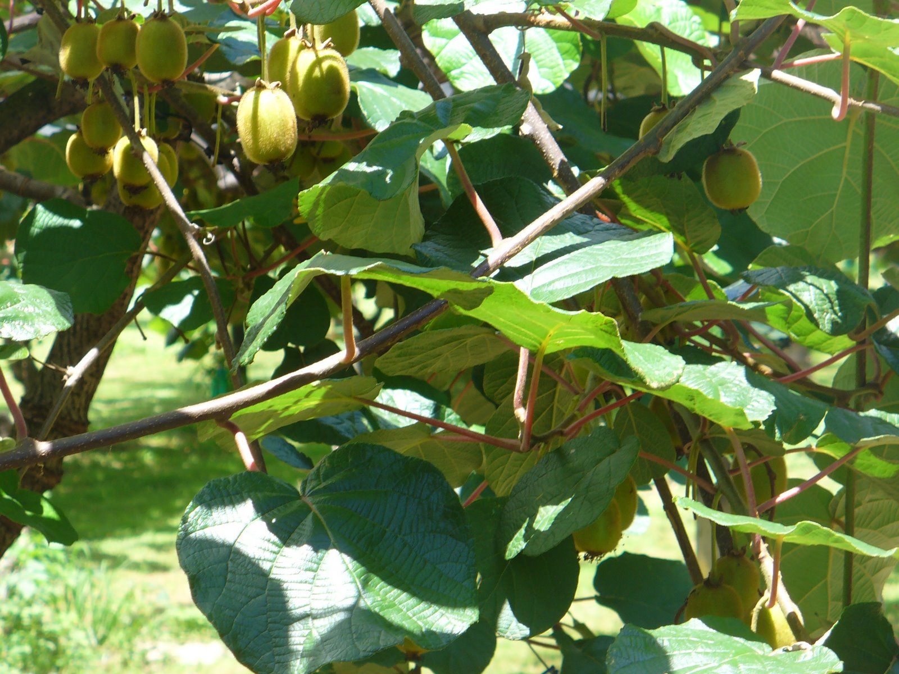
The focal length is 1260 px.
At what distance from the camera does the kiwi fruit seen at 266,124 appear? 887 mm
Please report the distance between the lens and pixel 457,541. 785 mm
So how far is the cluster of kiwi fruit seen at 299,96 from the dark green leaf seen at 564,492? 340 mm
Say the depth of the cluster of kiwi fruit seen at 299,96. 901 mm
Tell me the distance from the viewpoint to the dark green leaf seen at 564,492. 809 mm
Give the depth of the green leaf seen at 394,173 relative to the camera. 767 mm
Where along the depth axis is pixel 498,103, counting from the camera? 834 mm
